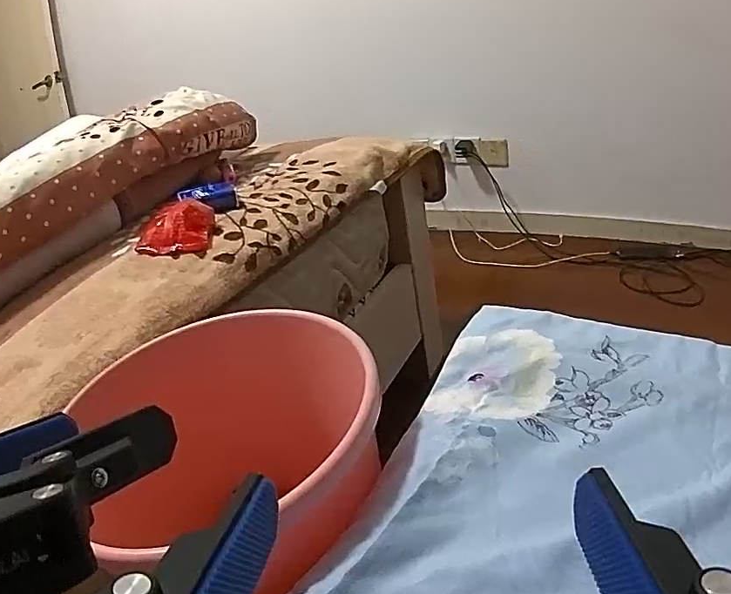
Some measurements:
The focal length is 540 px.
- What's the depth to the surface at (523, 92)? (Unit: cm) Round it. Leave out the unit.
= 152
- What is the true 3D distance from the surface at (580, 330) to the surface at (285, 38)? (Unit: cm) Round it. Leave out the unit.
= 179
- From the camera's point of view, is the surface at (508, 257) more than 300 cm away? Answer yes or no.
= No.
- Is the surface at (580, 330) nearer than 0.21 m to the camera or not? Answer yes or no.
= No.
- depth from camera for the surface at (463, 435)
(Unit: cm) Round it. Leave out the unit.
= 28
